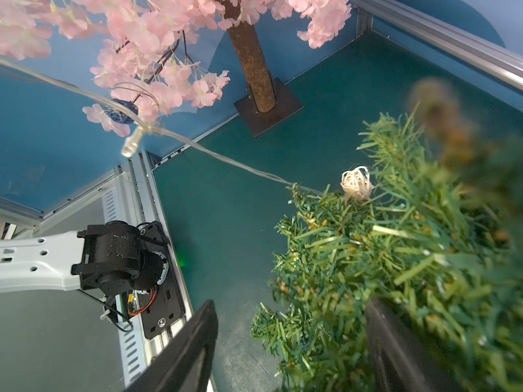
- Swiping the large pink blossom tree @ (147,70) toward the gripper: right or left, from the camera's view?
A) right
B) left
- A
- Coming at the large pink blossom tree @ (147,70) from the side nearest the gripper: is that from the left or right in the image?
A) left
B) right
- B
